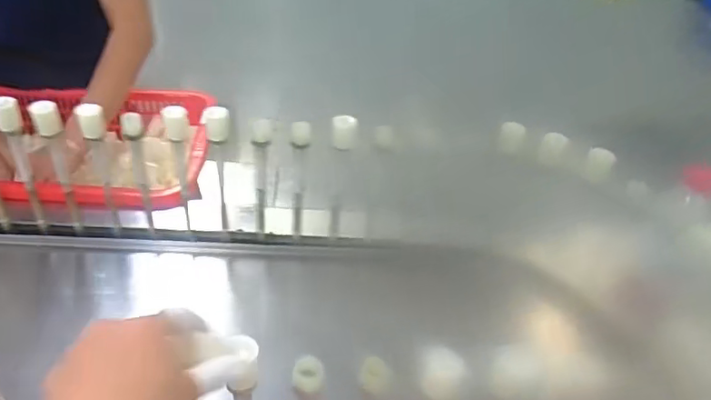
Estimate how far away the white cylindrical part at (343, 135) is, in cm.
68.1
